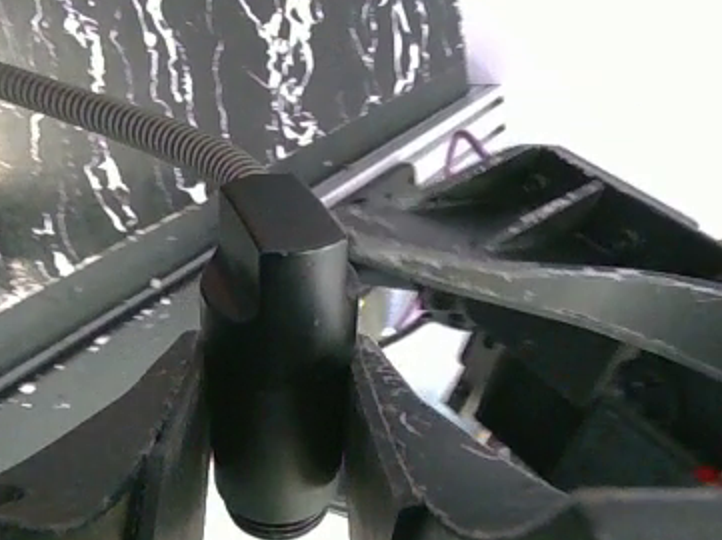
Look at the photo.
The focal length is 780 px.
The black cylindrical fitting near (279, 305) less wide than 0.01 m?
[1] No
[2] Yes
1
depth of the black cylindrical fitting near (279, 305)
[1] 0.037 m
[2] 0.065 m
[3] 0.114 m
3
